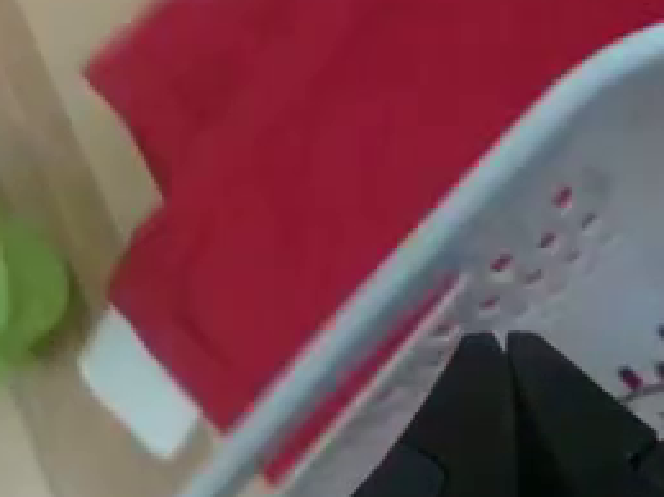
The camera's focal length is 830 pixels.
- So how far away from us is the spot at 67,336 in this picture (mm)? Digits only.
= 210
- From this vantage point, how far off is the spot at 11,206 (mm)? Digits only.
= 220
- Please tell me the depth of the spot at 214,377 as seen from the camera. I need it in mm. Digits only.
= 187
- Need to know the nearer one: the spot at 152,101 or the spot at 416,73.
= spot at 416,73
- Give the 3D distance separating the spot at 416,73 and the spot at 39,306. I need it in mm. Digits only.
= 98
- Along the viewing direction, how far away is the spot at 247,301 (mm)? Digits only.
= 183
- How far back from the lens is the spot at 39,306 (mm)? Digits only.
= 194
